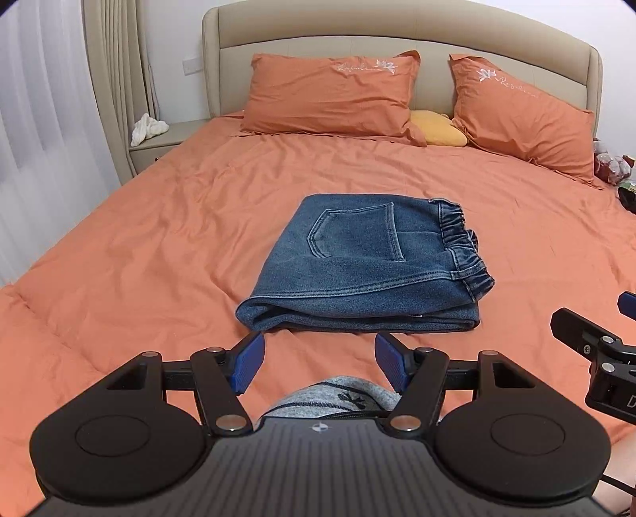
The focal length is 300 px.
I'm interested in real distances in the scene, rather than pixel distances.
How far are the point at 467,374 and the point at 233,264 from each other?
16.38 inches

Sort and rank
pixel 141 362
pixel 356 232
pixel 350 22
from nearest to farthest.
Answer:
pixel 141 362 → pixel 356 232 → pixel 350 22

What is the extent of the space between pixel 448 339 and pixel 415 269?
106 millimetres

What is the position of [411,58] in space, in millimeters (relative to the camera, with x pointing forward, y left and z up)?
(905, -351, 806)

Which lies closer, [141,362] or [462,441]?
[462,441]

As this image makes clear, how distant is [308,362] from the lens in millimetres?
334

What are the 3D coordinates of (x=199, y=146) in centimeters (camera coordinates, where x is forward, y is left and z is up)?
(95.2, 43.9, 43.7)

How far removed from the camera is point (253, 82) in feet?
3.31

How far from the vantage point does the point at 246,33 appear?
3.318ft

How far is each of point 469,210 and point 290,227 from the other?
1.310ft

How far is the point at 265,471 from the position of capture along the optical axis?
0.151ft

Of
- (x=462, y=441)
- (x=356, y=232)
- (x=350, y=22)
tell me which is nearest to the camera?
(x=462, y=441)

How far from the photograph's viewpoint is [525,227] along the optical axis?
0.55 metres

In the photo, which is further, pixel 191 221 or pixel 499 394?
pixel 191 221

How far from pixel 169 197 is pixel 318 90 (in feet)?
2.08

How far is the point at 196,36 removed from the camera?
3.570 feet

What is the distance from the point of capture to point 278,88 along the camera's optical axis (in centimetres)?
94.8

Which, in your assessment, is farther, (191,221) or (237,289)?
(191,221)

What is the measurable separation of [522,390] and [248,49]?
1473 mm

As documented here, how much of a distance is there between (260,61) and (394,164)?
774mm

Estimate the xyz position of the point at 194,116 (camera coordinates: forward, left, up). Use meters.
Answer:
(1.386, 0.696, 0.830)

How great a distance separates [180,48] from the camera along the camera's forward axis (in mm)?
1140

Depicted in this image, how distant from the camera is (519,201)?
628 millimetres
